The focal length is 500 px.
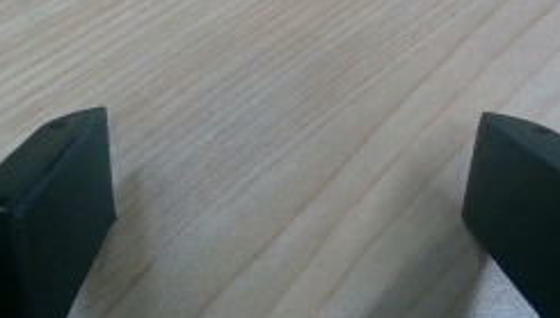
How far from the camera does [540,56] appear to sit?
0.12m

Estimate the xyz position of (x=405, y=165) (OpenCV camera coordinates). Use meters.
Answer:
(0.027, 0.001, 0.110)

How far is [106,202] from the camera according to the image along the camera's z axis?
0.309ft

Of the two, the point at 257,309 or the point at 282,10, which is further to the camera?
the point at 282,10

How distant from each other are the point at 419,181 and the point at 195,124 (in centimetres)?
5.0

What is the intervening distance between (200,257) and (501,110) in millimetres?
76

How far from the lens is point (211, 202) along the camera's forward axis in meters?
0.10

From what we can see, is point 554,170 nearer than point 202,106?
Yes

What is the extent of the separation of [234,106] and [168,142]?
0.057 feet

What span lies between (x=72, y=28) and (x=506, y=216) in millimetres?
104

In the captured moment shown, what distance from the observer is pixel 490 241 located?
0.312 feet

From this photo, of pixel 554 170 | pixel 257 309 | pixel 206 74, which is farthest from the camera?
pixel 206 74

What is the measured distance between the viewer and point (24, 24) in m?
0.12

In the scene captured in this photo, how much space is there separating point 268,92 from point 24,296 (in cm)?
7.0

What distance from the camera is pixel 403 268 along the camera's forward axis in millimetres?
101

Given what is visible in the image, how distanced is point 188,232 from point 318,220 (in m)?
0.03

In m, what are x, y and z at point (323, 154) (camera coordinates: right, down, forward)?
(0.009, -0.001, 0.109)

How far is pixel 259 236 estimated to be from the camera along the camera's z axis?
3.98 inches

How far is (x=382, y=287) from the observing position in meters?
0.10

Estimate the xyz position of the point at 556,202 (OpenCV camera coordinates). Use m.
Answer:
(0.039, 0.006, 0.073)

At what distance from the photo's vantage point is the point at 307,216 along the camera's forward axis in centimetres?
10.4

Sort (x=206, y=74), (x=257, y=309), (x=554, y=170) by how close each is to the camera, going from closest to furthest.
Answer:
1. (x=554, y=170)
2. (x=257, y=309)
3. (x=206, y=74)
